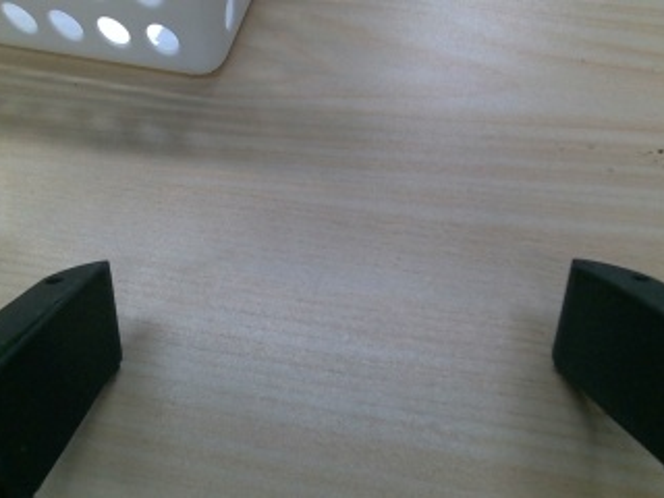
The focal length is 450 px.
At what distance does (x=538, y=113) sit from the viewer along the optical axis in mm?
135

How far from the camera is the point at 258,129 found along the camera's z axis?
0.127m

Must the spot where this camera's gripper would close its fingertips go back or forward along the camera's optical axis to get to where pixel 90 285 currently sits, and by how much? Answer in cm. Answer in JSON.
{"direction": "back", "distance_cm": 4.1}

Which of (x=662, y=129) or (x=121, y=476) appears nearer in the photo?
(x=121, y=476)

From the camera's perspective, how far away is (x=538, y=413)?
9.7cm

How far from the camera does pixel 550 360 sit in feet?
0.335

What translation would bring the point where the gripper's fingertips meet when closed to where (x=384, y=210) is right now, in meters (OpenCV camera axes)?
(0.014, -0.016, 0.004)

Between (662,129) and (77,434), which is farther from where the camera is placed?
(662,129)

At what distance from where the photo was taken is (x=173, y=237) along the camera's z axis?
11.0 cm

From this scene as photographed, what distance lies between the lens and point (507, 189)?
0.122 m

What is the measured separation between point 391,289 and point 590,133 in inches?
3.01

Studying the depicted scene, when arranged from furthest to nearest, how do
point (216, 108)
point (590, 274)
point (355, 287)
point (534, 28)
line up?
1. point (534, 28)
2. point (216, 108)
3. point (355, 287)
4. point (590, 274)

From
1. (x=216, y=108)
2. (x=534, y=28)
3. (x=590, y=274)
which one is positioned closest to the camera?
(x=590, y=274)

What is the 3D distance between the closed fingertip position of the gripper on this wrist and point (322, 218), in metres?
0.014

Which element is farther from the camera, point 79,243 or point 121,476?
point 79,243

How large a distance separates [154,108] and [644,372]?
12.9 centimetres

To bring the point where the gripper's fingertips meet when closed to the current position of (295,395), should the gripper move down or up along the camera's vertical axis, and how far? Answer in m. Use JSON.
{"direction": "down", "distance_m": 0.024}

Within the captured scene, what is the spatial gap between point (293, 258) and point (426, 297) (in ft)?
0.107

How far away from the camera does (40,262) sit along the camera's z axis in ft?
0.342

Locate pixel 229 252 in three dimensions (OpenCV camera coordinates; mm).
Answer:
(-25, 1, 109)

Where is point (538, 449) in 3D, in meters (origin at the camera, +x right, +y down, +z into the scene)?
(0.041, 0.040, 0.094)

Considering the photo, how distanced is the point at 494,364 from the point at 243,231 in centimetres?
6.5

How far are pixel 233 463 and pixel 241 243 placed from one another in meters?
0.049

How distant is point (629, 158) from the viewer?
0.424 ft

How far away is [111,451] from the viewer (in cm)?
8.7

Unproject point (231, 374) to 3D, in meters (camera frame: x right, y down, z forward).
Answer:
(-0.022, 0.027, 0.096)

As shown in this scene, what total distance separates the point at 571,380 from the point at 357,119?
0.084 m
